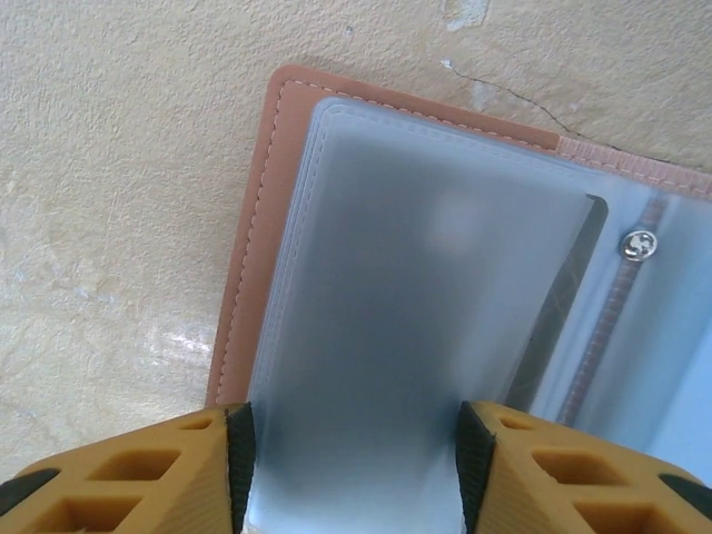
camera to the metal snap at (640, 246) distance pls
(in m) Roughly 0.085 meters from the viewpoint.
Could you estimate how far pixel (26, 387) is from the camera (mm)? The camera is 114 millimeters from pixel (26, 387).
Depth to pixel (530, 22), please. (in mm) The camera is 85 millimeters from pixel (530, 22).
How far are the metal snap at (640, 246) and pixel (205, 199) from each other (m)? Close to 0.091 meters.
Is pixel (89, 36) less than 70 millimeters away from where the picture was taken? no
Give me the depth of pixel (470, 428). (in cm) The camera is 8.5 centimeters from pixel (470, 428).
